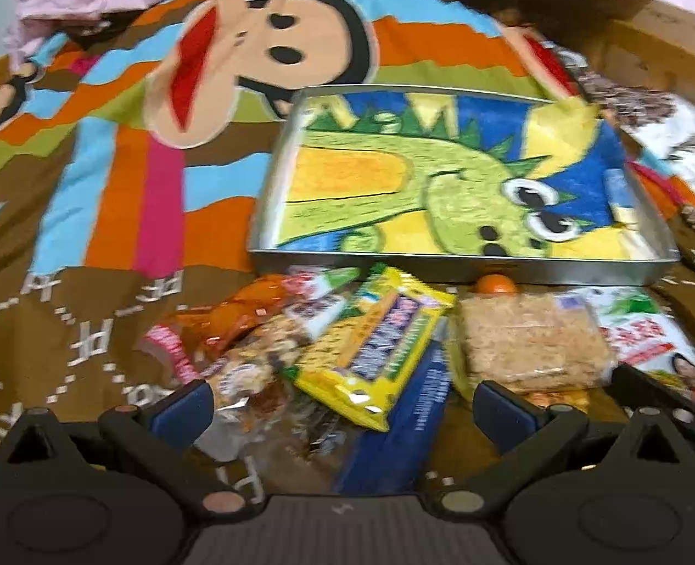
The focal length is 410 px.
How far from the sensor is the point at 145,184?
336 mm

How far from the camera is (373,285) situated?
0.831ft

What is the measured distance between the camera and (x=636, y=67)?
514mm

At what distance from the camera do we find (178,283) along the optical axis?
0.27 metres

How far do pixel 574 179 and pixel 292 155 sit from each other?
296mm

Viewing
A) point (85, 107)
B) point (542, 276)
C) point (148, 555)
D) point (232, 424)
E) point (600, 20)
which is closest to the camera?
point (148, 555)

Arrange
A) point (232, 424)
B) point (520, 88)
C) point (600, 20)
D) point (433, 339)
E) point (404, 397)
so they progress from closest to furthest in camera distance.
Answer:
point (232, 424)
point (404, 397)
point (433, 339)
point (520, 88)
point (600, 20)

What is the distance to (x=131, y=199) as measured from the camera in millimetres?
318

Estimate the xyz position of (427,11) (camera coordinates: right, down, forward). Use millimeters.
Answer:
(119, -397, 494)

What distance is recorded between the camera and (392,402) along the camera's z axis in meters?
0.20

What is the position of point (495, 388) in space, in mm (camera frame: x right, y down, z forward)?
(49, 35, 126)

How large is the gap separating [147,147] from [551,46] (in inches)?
23.87

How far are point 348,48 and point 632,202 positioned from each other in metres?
0.39

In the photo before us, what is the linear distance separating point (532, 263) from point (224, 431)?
231 mm

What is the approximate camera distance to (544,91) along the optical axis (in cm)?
46.0

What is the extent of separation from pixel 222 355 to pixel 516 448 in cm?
18.3

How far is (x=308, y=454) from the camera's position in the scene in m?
0.19

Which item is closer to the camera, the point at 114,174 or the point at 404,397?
the point at 404,397

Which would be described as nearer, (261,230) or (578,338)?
(578,338)

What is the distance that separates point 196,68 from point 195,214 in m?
0.22

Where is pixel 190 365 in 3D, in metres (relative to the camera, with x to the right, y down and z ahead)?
(-0.090, 0.048, 0.219)

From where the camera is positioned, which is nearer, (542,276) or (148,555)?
(148,555)

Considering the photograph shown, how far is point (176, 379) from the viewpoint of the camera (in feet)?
0.68
